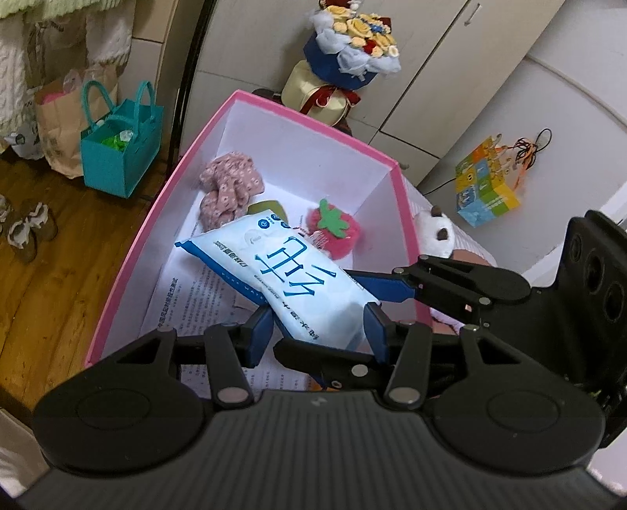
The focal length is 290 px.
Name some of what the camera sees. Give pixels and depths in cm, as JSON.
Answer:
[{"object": "pink floral cloth", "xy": [229, 188], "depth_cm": 23.2}, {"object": "white plush", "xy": [434, 233], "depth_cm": 37.2}, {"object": "strawberry plush", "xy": [332, 231], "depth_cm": 32.1}, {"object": "open pink box", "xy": [314, 125], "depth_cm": 30.1}]

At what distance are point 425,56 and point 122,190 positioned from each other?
1.08 m

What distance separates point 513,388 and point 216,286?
0.25 m

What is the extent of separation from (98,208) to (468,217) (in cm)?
134.1

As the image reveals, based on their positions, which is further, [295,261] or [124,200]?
[124,200]

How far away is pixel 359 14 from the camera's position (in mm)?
561

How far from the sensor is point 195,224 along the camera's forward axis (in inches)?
11.11

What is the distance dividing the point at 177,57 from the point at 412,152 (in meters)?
1.05

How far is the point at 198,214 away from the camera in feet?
0.96

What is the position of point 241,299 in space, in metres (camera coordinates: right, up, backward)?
(-0.069, -0.053, -0.261)

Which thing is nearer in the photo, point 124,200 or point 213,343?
point 213,343

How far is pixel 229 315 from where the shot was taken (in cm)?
24.6

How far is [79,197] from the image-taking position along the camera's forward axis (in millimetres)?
868

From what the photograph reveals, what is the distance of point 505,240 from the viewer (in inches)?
31.42

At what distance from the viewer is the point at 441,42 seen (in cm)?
75.7

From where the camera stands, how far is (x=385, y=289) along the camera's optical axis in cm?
18.6

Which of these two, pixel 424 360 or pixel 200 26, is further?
pixel 200 26

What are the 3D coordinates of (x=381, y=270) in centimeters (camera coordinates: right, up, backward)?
(6.5, -2.8, -28.6)
